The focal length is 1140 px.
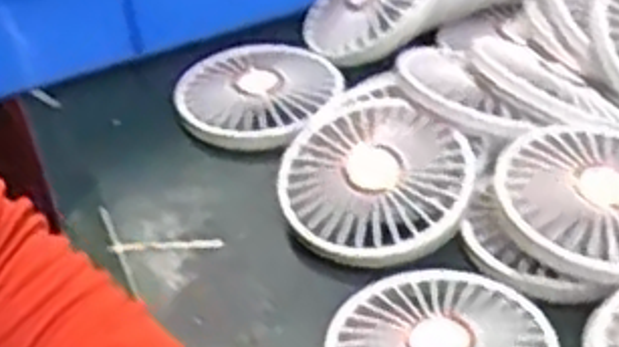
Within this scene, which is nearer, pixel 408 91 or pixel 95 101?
pixel 408 91

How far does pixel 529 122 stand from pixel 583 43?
59 millimetres

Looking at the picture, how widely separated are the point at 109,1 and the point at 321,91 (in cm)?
12.8

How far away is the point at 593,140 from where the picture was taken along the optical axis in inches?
20.07

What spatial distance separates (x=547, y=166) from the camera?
19.38 inches

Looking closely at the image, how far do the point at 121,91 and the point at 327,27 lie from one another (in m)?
0.120

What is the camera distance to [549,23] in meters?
0.570

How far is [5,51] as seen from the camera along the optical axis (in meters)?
0.631

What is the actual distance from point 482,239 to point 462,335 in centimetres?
6.9

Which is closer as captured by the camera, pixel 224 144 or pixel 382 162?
pixel 382 162

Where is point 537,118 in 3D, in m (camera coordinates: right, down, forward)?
(0.102, -0.025, 0.521)

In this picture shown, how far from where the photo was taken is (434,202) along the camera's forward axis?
50.8 cm

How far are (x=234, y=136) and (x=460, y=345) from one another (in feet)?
0.618

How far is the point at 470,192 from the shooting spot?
511 mm

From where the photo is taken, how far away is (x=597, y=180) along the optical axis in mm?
487

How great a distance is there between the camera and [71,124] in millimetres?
628

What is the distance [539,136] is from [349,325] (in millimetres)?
125

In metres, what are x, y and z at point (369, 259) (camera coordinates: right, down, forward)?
(0.026, 0.037, 0.497)

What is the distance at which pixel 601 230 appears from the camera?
47.0cm

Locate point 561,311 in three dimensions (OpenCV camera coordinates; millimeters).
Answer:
(103, 57, 471)

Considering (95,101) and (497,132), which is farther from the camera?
(95,101)
